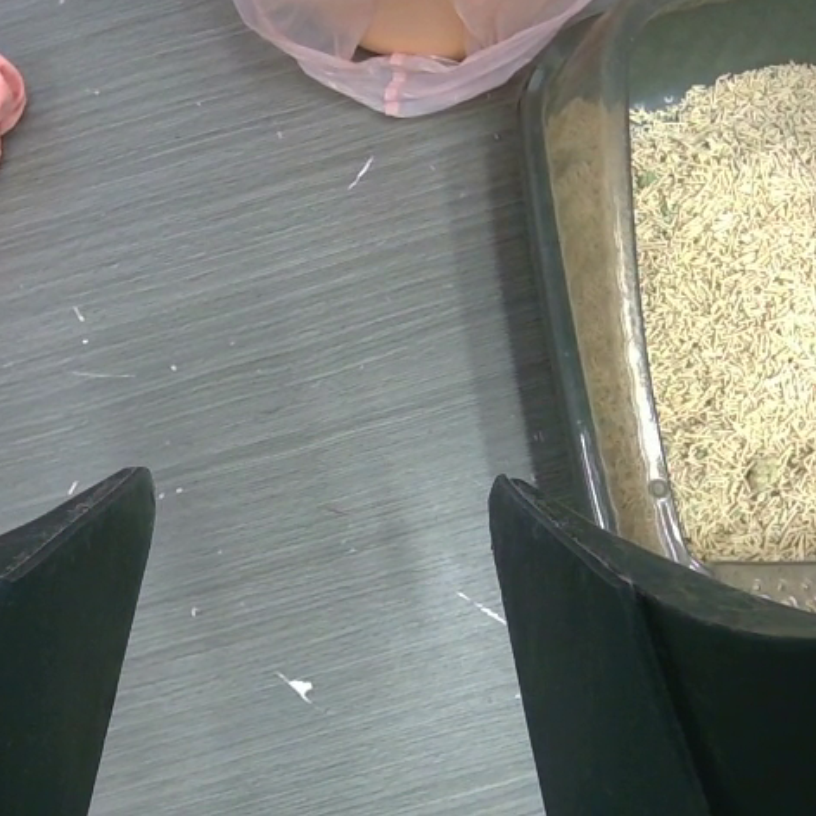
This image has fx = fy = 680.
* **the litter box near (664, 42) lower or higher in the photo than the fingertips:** Higher.
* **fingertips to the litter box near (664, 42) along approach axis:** 30.1 centimeters.
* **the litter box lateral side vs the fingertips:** Right.
